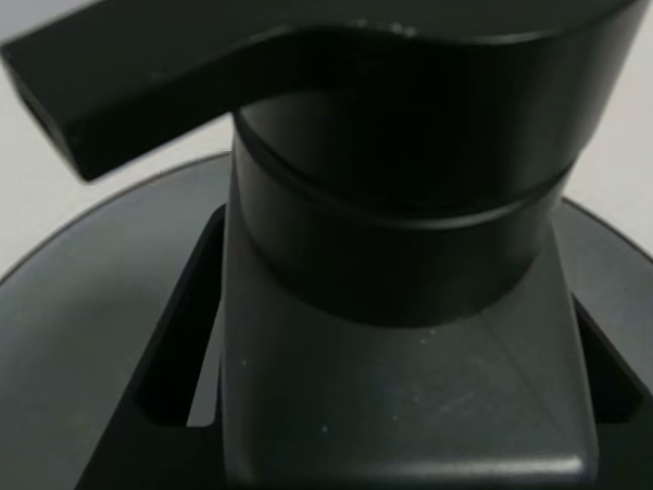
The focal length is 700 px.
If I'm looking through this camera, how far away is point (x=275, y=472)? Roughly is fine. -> ~0.07 m.
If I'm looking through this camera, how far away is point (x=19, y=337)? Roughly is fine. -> ~0.21 m.
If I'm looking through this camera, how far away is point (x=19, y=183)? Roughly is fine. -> ~0.27 m.
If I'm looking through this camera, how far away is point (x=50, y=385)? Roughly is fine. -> ~0.20 m.
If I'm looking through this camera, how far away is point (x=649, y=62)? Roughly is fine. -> ~0.28 m.
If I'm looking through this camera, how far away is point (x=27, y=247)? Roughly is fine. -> ~0.25 m.
